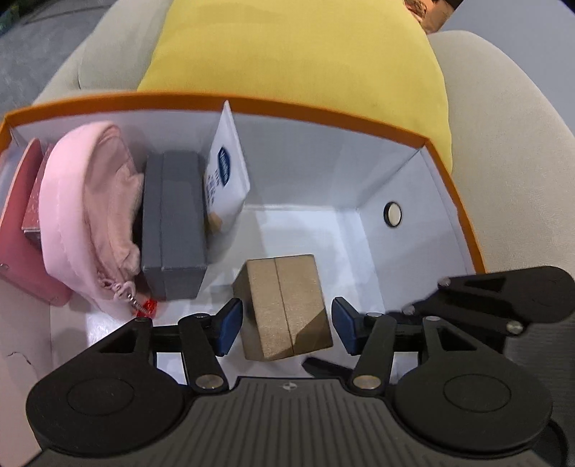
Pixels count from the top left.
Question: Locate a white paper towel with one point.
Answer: I don't see the white paper towel anywhere in the frame.

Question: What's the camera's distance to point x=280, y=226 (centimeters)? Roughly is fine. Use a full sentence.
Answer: Point x=280, y=226 sits 23 centimetres from the camera.

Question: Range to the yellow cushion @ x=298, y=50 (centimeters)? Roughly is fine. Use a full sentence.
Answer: Along the camera's viewing axis, the yellow cushion @ x=298, y=50 is 23 centimetres out.

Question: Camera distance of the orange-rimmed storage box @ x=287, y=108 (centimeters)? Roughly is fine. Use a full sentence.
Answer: Along the camera's viewing axis, the orange-rimmed storage box @ x=287, y=108 is 14 centimetres out.

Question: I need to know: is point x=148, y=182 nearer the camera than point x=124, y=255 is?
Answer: nope

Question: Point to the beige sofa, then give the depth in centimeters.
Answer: x=503, y=151, 30 centimetres

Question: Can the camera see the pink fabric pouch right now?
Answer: yep

